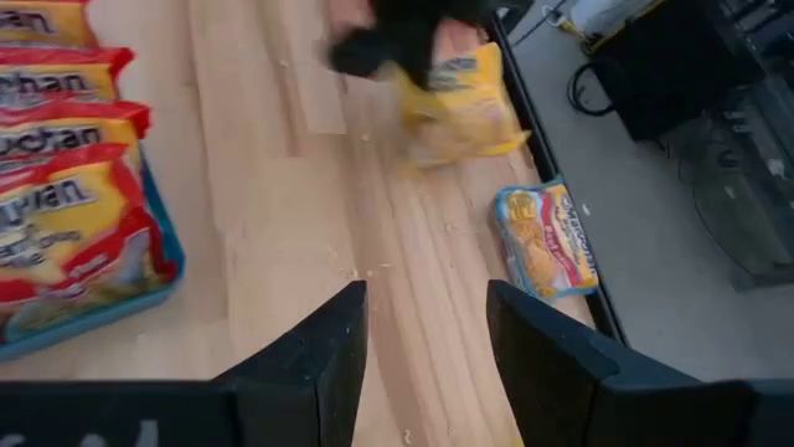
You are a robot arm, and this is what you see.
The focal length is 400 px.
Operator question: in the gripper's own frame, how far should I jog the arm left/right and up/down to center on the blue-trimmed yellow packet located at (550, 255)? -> Right: 6.1 inches / down: 4.9 inches
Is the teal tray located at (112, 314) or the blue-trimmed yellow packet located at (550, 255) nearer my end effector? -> The teal tray
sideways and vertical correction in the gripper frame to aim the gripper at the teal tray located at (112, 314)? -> Left: 7.0 inches / down: 3.1 inches
